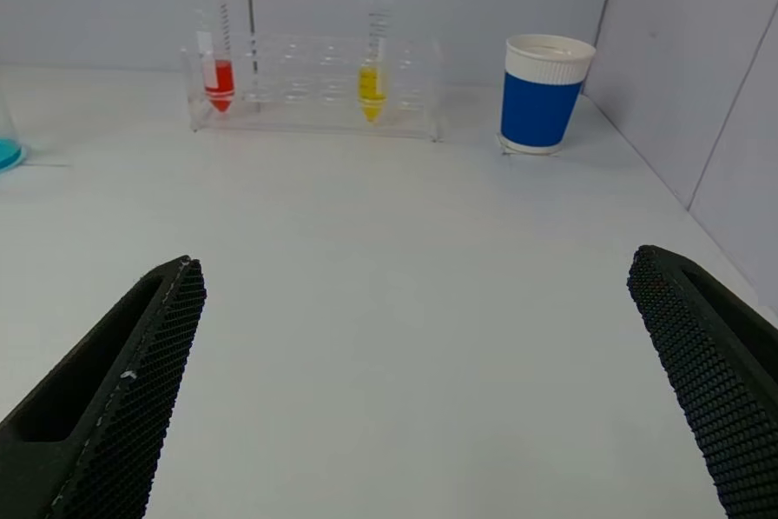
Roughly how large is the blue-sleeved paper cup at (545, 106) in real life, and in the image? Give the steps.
Physical size ~ 11.0 cm
Edges: (542, 153), (552, 35)
Apparent size = sqrt((552 - 542)**2 + (153 - 35)**2) = 118 px
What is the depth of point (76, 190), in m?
0.431
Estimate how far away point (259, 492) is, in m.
0.235
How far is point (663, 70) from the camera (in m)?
0.499
